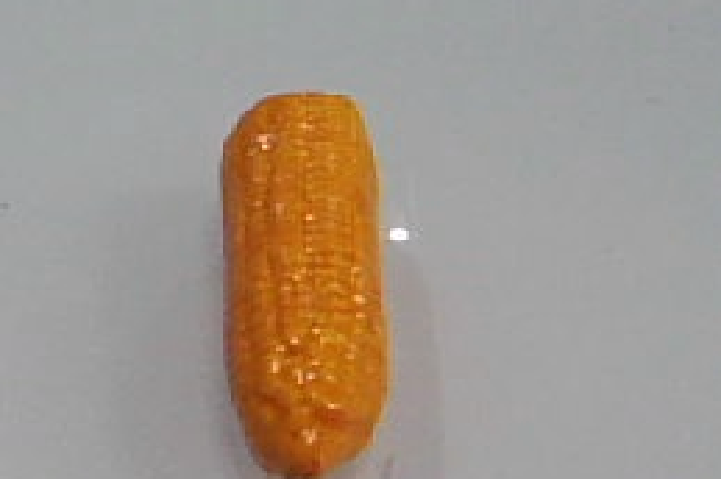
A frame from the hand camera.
The camera depth at the corn is 0.357 m.
To grasp the corn, the gripper must open about 0.037 m.
